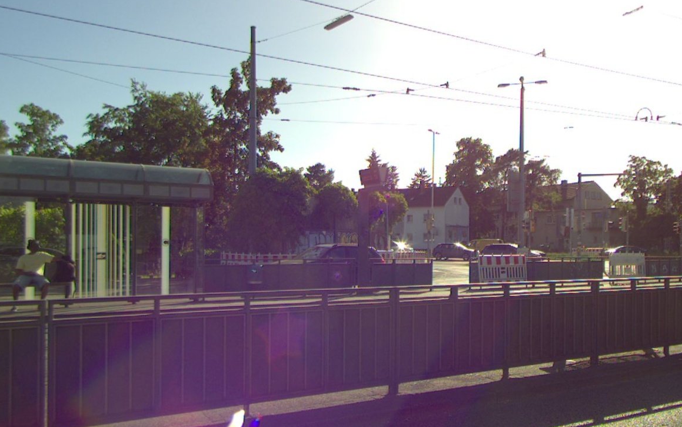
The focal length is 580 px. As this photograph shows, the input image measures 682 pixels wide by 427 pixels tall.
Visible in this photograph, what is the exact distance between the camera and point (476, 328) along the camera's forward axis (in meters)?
5.79

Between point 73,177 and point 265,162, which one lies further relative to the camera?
point 265,162

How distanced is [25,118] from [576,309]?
44.8 m

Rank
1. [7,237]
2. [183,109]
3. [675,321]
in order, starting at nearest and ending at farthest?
[675,321] → [7,237] → [183,109]

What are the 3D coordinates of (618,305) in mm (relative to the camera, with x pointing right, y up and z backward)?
(3373, -1084, -6913)

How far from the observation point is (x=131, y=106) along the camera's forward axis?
179ft

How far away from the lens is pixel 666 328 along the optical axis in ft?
24.5

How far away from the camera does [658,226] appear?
6534 cm

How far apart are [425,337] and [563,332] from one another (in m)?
2.00

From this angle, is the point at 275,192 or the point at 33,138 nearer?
the point at 275,192

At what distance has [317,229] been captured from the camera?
89.0 ft

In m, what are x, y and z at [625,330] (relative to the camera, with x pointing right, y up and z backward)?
(3.52, -1.38, -7.01)

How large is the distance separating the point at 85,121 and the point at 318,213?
1306 inches

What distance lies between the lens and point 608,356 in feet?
22.6

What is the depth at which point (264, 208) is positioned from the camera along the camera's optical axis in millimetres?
24668

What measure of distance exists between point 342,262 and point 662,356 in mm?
9913

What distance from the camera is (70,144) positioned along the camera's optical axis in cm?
4184

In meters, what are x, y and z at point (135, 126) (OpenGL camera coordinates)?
(-17.89, 7.20, -51.42)

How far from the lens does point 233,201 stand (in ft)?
82.9

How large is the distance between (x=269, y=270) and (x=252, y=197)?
390 inches

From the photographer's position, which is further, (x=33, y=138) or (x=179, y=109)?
(x=179, y=109)

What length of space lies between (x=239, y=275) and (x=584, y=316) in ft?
31.3

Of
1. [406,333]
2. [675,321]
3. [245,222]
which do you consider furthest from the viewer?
[245,222]
